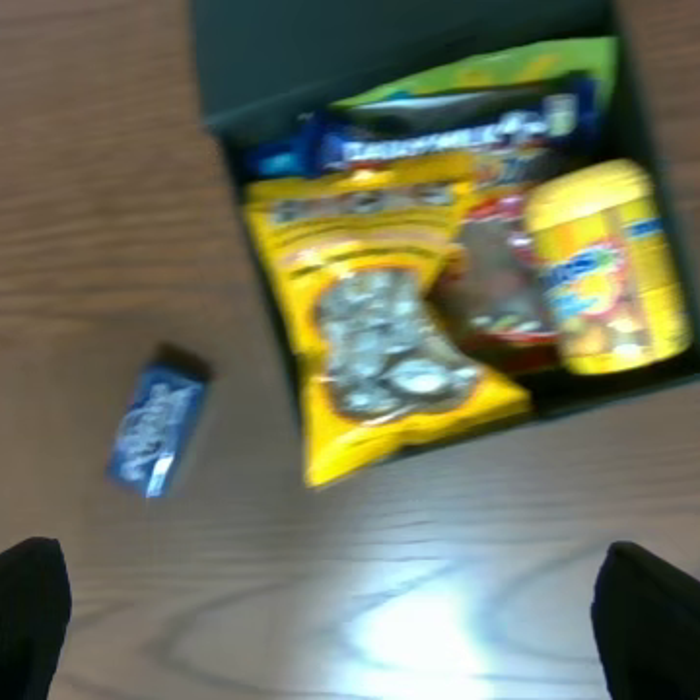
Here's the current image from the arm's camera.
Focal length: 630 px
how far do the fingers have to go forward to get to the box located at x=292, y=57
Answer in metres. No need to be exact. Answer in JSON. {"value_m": 0.27}
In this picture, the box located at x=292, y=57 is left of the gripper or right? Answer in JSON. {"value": "left"}
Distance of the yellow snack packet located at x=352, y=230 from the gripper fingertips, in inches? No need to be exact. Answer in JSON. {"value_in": 9}
